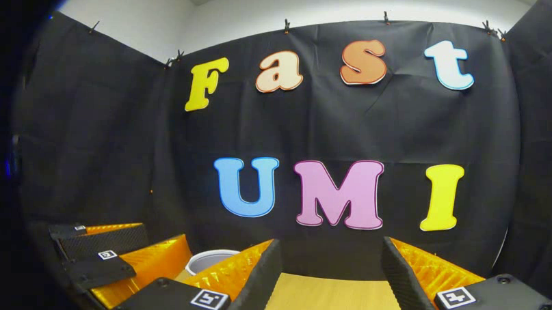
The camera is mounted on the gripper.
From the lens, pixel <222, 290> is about 0.08 meters away.
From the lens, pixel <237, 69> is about 0.85 meters away.
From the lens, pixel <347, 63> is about 0.66 meters away.
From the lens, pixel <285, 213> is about 0.77 meters away.
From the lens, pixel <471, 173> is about 0.50 meters away.
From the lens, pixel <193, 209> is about 0.95 meters away.
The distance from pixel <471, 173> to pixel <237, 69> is 1.00 meters.
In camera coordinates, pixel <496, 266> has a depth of 0.40 meters.
